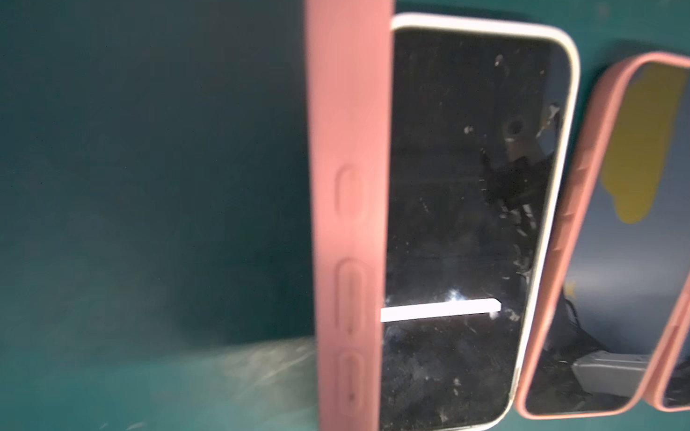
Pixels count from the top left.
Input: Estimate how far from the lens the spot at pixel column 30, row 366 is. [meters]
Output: 0.111 m from the camera.
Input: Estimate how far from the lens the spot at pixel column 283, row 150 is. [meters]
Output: 0.110 m from the camera.
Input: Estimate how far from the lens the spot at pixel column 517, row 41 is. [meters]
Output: 0.108 m from the camera.
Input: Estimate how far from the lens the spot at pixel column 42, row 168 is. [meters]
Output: 0.101 m from the camera.
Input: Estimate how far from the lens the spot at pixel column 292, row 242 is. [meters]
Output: 0.116 m from the camera.
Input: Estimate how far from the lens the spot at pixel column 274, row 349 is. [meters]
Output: 0.123 m from the camera.
